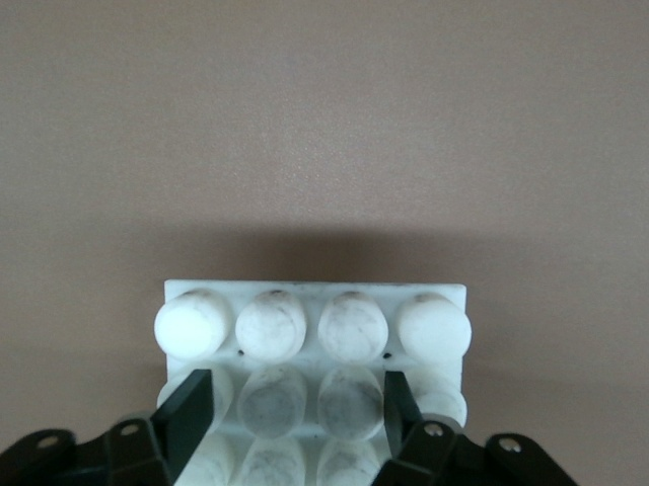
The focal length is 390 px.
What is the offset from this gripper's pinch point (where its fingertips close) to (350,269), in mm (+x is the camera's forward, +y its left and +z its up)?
(5, -21, 49)

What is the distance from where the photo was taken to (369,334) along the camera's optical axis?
0.475 feet

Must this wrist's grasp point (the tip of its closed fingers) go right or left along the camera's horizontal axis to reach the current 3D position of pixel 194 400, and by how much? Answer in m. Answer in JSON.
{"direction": "left", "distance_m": 0.035}

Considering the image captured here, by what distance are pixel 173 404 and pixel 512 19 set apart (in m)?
0.194

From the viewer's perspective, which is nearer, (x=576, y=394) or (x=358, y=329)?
(x=358, y=329)

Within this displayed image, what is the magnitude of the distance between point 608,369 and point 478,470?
0.108 m

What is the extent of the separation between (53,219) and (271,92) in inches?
4.33

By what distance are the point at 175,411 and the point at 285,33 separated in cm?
14.8

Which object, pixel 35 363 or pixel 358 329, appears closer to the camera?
pixel 358 329

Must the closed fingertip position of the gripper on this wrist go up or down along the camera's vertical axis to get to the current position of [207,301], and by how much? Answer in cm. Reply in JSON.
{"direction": "up", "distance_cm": 3.8}

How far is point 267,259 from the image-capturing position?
0.169 m

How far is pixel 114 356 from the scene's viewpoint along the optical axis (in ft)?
0.572

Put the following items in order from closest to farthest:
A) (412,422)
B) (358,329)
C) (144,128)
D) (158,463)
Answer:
(158,463)
(412,422)
(358,329)
(144,128)

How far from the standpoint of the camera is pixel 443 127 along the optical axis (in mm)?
163

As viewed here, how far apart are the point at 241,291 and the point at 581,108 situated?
0.159 metres

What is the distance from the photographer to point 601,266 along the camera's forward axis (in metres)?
0.167

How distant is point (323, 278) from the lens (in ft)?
0.557

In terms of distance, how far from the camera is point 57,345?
0.174 metres

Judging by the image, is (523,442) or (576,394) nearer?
(523,442)

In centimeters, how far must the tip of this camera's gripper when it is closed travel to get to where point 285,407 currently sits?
1.6

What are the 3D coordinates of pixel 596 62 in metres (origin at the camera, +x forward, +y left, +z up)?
(0.160, -0.111, 0.075)

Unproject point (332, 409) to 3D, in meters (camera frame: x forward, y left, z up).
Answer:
(0.147, -0.002, -0.062)

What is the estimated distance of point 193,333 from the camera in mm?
147

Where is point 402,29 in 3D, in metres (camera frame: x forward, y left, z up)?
(0.160, -0.031, 0.089)

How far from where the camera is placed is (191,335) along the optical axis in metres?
0.147

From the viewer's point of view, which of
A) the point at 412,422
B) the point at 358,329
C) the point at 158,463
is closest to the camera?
the point at 158,463

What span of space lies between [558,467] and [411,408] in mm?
42
